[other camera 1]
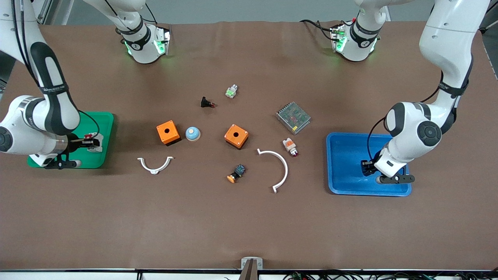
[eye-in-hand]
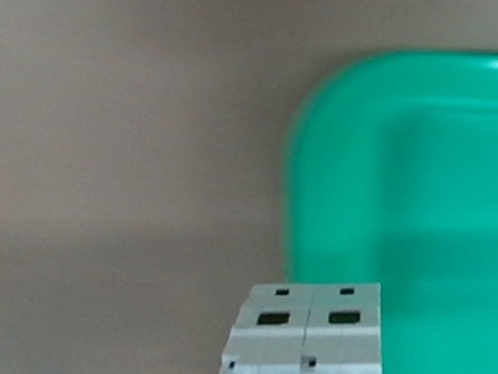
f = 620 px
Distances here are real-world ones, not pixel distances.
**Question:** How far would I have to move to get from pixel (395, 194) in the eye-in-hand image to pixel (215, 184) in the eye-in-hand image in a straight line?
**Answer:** 6.4 cm

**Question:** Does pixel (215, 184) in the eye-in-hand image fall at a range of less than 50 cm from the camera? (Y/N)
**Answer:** Y

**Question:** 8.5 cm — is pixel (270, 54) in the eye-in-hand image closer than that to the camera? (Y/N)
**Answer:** N

